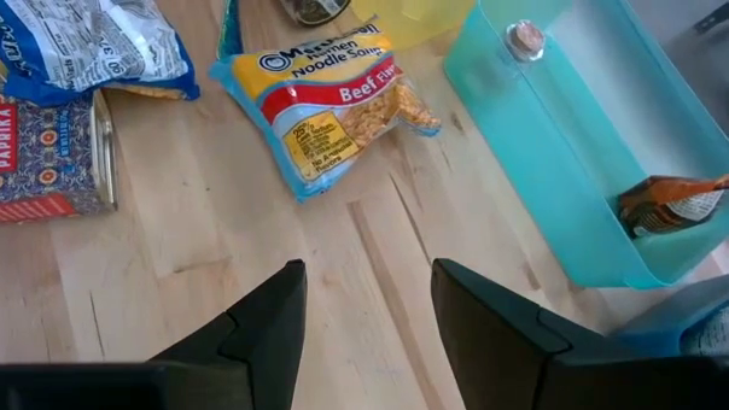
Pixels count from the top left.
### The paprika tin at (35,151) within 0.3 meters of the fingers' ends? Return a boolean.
True

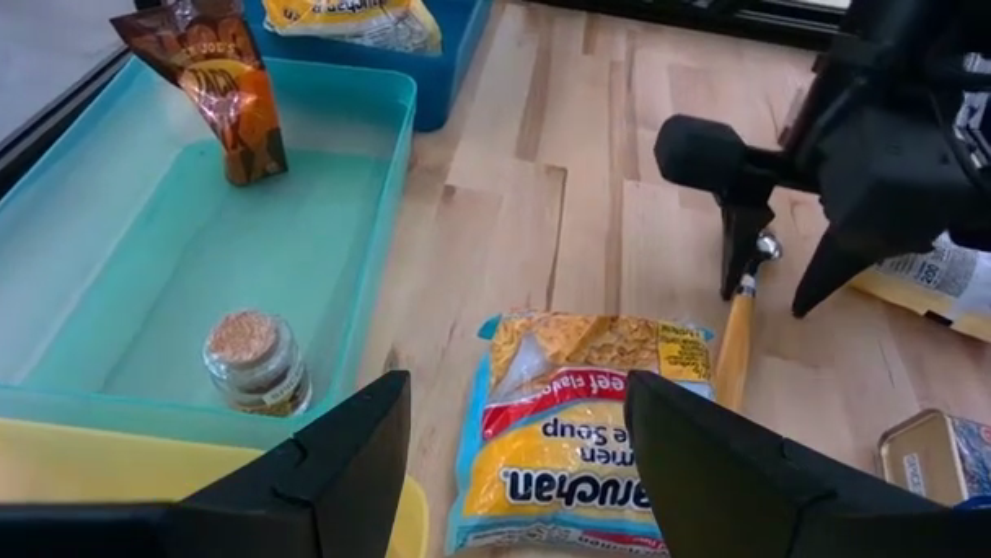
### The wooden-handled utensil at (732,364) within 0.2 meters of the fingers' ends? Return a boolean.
False

